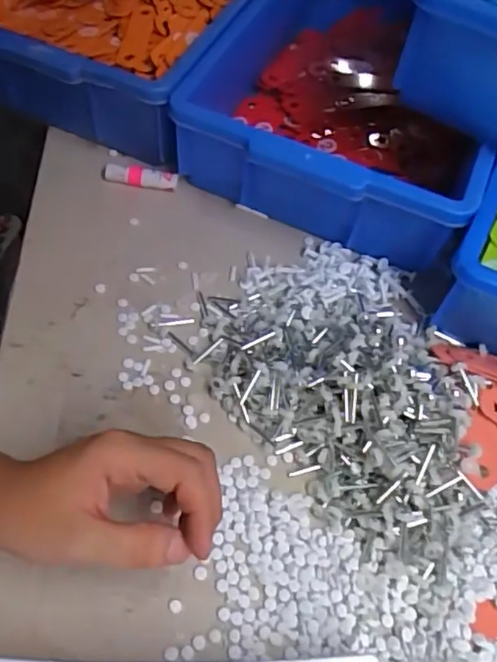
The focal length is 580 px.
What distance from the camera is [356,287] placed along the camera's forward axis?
476 millimetres

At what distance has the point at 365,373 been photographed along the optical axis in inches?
15.73

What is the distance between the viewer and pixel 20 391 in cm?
42.0

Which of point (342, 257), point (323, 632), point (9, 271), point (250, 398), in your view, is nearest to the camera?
point (323, 632)

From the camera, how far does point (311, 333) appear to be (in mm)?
444

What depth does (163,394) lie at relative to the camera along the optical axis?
424 mm

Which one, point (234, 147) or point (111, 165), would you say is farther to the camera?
point (111, 165)

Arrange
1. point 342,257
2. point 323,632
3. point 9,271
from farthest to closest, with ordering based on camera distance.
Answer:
point 9,271
point 342,257
point 323,632

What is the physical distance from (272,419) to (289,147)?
19.6 centimetres

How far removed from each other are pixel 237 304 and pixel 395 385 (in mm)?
137

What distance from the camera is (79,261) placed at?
0.472 m

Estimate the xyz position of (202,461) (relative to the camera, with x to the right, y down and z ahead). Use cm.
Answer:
(-2.5, 7.0, 32.2)

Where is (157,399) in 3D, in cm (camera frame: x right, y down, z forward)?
(-6.6, 4.9, 42.2)

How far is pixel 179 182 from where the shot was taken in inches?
20.42

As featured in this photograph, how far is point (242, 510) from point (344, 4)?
0.614m

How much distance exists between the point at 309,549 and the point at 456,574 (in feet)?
0.291

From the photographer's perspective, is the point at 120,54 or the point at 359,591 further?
the point at 120,54

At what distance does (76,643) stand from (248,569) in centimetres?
10.9

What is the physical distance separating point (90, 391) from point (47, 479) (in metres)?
0.112

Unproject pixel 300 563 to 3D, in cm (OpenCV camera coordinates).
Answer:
(3.2, 14.4, 38.1)

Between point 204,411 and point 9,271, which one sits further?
point 9,271

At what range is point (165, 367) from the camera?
43.5 cm

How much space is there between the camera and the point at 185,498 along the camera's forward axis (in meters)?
0.308
